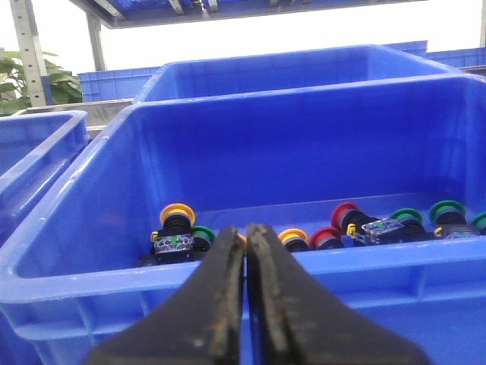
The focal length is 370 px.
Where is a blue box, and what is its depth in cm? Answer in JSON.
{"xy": [223, 76], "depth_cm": 77.3}
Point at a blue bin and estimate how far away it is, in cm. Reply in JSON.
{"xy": [270, 157], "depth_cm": 48.9}
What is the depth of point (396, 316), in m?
0.192
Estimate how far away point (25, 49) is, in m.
1.266
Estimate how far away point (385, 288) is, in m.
0.185
